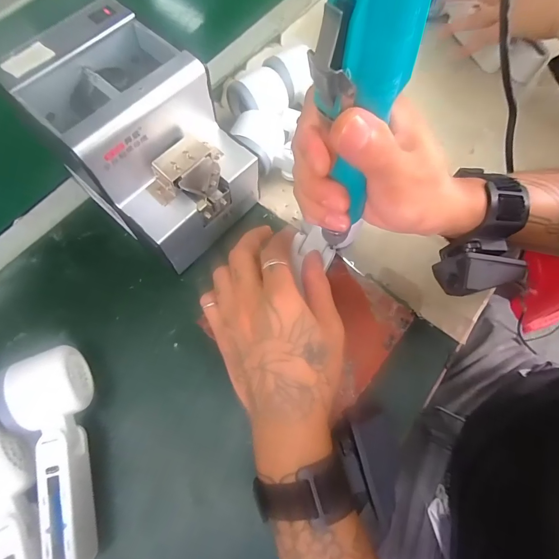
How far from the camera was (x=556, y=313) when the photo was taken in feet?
3.016

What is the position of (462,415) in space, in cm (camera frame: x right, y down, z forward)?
(21.9, 16.2, 43.7)

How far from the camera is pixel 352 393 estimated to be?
295mm

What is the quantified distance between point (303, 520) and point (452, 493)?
0.264 metres

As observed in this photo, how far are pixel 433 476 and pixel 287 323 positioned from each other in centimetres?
31.5

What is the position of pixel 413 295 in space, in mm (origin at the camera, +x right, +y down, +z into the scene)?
(136, 16, 366)

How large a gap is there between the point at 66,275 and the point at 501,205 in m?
0.392

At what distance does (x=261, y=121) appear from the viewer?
1.244 feet

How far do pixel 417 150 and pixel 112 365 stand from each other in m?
0.314

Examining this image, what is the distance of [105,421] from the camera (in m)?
0.324

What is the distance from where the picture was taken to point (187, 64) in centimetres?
27.4

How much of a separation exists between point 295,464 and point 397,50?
23.6 centimetres

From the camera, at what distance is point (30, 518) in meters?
0.269

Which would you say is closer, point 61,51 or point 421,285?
point 61,51

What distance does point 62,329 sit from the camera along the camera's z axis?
13.46 inches

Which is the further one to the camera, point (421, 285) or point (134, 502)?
point (421, 285)

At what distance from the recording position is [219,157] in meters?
0.320

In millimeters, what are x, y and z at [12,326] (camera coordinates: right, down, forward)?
(-256, 45, 337)

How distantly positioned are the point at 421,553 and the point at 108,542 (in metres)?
0.331

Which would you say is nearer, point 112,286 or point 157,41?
point 157,41

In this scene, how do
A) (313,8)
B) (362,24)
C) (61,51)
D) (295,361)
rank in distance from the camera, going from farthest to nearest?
1. (313,8)
2. (61,51)
3. (295,361)
4. (362,24)

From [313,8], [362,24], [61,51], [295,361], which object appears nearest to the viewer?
[362,24]

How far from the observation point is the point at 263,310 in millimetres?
255
